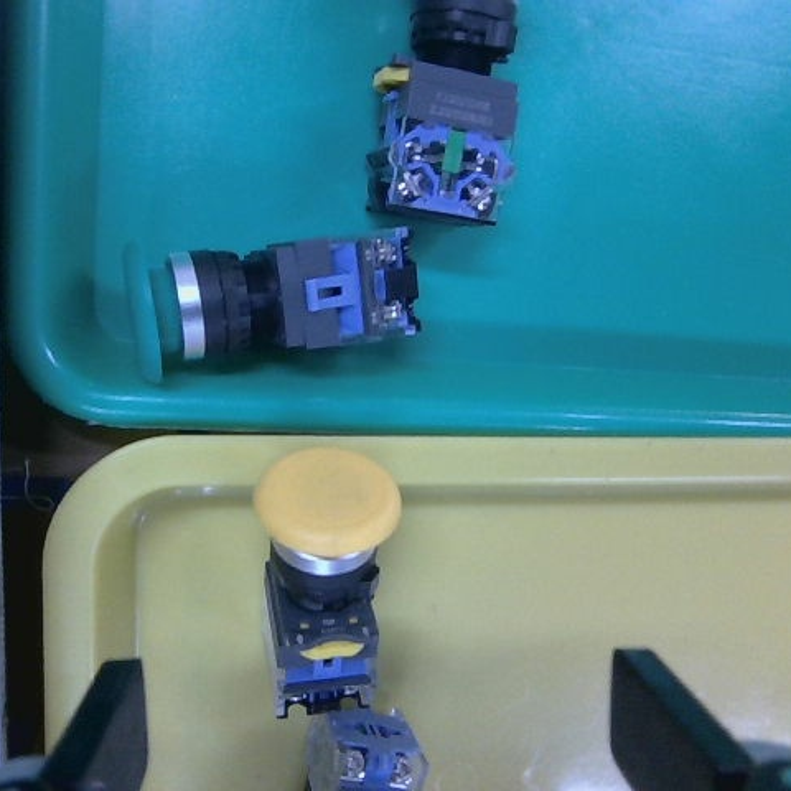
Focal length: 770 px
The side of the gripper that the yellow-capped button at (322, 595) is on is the left.
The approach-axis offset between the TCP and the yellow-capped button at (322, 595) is 4.5 centimeters.
